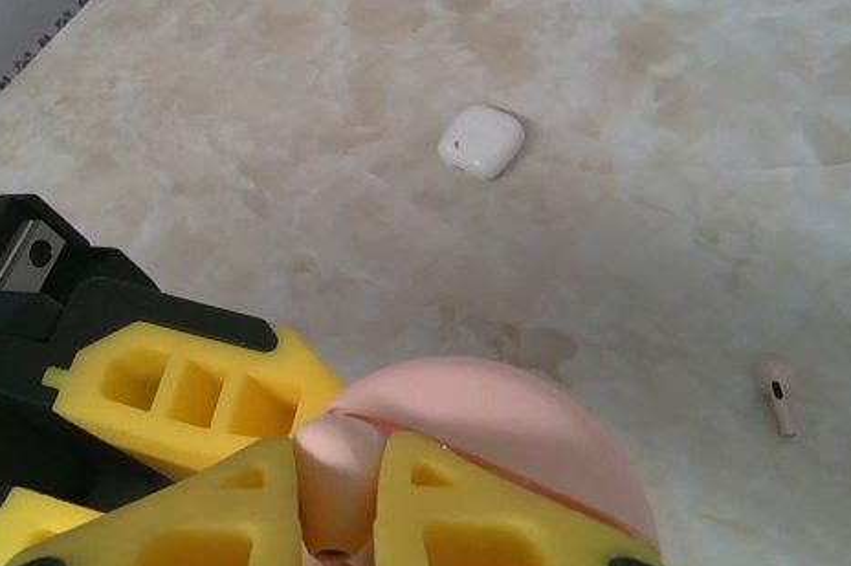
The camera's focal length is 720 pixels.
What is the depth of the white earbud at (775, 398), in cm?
32.5
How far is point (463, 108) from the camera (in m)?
0.474
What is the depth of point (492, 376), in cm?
9.8
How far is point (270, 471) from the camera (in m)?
0.082
